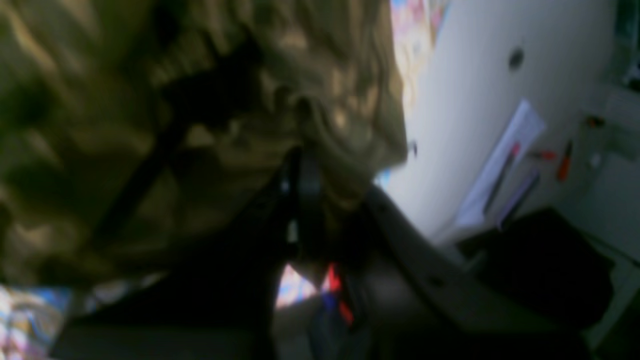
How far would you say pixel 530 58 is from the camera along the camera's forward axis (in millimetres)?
357

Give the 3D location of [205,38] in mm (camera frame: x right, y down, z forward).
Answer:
(-54, -67, 129)

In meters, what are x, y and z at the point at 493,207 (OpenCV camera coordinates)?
(0.318, 0.050, 0.503)

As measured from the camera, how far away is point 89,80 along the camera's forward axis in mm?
112

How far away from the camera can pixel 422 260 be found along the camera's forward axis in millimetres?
63

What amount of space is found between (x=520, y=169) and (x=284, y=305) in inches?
18.86

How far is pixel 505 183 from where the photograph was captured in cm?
48.5

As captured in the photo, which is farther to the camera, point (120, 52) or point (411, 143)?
point (411, 143)

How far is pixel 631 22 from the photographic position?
545 millimetres

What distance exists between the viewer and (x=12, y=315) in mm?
141

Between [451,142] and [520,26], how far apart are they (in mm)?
150

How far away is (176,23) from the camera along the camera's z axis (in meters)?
0.121

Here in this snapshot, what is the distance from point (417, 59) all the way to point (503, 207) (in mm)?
427

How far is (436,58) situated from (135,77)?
241mm

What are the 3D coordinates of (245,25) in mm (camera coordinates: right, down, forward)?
(-37, -76, 134)

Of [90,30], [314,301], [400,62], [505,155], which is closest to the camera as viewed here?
[90,30]

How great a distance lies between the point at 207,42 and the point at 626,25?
32.22 inches

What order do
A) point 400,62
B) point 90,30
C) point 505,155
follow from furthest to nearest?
point 505,155, point 400,62, point 90,30

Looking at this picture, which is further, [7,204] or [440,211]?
[440,211]

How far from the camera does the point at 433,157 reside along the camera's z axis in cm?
32.7

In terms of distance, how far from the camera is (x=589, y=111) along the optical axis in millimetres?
560

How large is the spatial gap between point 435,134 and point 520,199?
1.294 ft

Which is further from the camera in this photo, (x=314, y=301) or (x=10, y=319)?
(x=314, y=301)
